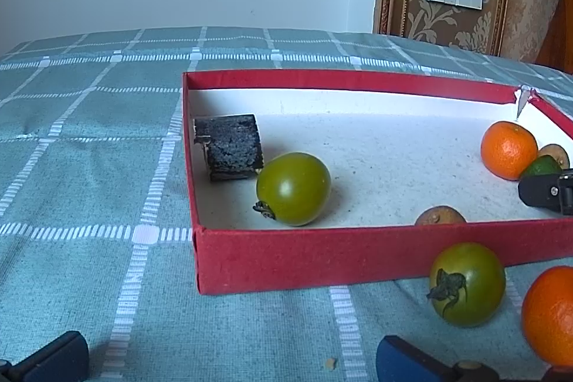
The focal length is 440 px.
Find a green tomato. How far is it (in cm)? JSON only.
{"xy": [292, 188], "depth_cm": 19.7}
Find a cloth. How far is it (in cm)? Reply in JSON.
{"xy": [26, 212], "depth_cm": 22.6}
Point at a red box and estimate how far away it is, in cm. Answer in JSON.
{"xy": [397, 140], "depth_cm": 29.6}
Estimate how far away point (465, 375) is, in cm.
8.8
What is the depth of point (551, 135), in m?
0.309
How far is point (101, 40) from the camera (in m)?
0.562
